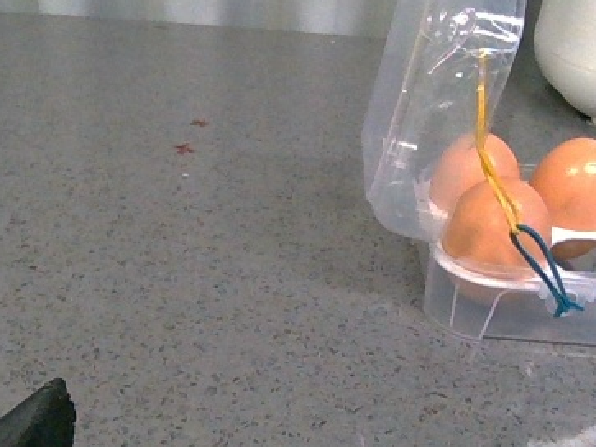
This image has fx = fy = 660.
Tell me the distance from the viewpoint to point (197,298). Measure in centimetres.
28.2 cm

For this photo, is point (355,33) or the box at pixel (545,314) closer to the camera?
the box at pixel (545,314)

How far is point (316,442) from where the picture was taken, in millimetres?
214 mm

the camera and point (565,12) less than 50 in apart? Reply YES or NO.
YES

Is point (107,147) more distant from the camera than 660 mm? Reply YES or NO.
NO

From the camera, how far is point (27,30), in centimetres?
69.0 cm

